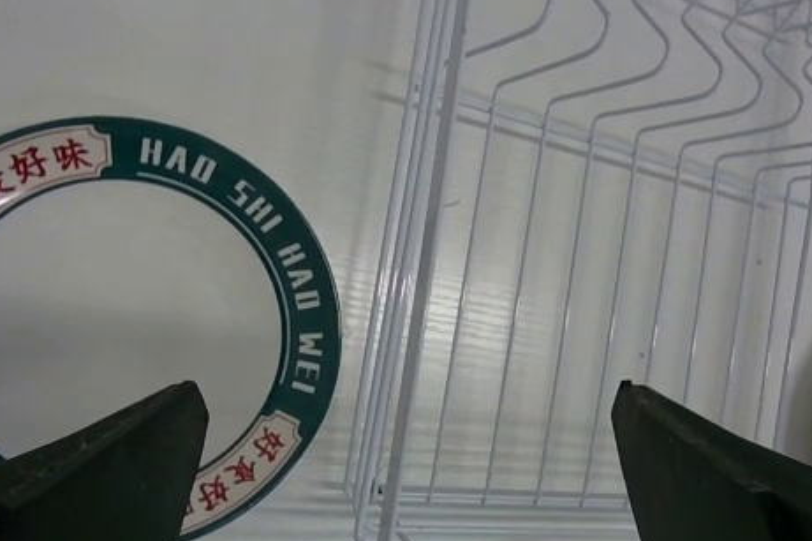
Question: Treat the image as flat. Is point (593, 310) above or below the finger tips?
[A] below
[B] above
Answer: B

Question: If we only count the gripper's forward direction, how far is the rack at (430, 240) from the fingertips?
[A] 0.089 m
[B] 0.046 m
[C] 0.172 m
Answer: C

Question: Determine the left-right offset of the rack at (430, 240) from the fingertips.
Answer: right by 0.005 m

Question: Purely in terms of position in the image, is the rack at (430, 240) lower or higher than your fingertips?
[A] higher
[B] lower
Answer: A

